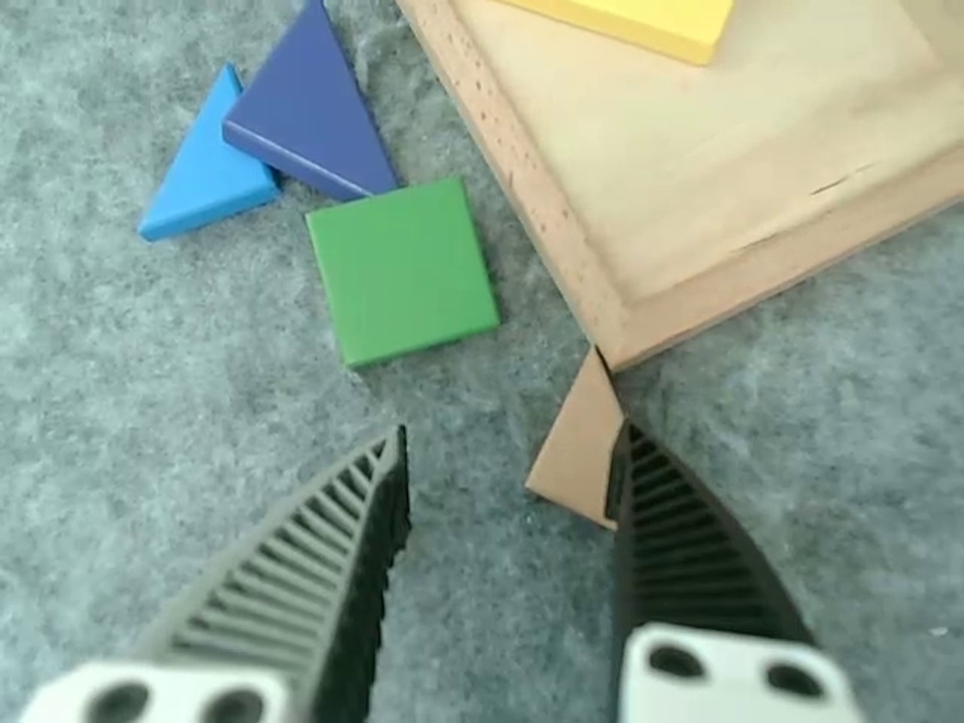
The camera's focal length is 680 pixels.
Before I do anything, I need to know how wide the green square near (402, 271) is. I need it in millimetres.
The width across the green square near (402, 271) works out to 31 millimetres.
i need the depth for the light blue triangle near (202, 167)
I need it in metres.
Measured from the camera, the light blue triangle near (202, 167) is 0.148 metres away.
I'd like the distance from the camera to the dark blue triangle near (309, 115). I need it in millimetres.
The dark blue triangle near (309, 115) appears at a camera distance of 145 millimetres.
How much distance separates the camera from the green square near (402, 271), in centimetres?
Seen from the camera, the green square near (402, 271) lies at a depth of 13.1 centimetres.
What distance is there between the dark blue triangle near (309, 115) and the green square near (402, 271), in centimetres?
A string stretched from the dark blue triangle near (309, 115) to the green square near (402, 271) would measure 4.3 centimetres.
